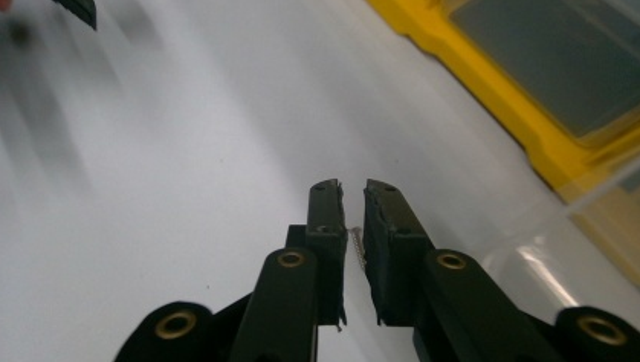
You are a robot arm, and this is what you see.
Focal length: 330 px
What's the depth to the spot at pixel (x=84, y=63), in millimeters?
about 233 mm
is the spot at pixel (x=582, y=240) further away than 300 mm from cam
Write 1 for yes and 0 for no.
0
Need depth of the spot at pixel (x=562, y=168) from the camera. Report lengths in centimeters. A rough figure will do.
about 16 cm
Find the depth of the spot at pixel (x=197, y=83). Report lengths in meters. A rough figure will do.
about 0.22 m
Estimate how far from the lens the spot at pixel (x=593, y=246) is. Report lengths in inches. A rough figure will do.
about 7 in
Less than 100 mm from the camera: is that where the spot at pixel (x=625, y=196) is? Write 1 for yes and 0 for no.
0
